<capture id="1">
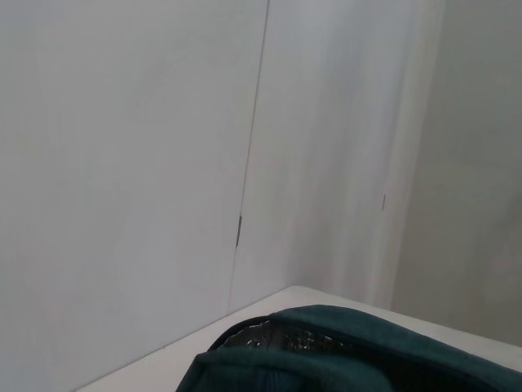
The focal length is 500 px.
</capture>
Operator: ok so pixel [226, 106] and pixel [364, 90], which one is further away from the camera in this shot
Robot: Pixel [364, 90].
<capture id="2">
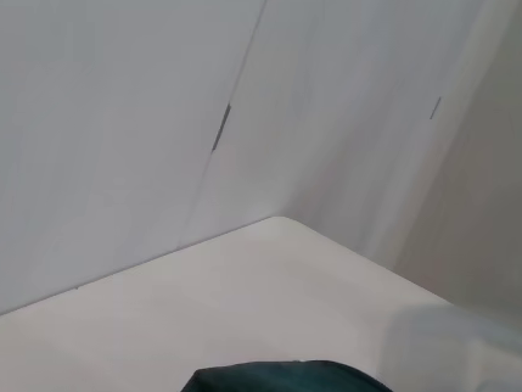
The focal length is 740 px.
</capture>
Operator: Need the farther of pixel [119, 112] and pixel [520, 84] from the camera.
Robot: Pixel [520, 84].
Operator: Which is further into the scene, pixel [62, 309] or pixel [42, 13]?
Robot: Pixel [62, 309].
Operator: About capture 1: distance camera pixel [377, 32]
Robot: ~1002 millimetres.
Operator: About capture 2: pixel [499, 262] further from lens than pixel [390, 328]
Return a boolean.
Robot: True
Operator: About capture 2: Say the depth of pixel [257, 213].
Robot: ~788 millimetres.
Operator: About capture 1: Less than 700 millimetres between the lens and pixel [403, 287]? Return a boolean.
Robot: False
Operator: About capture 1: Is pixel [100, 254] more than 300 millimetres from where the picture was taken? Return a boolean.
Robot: True
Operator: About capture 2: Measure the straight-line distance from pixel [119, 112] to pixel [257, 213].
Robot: ~322 millimetres.
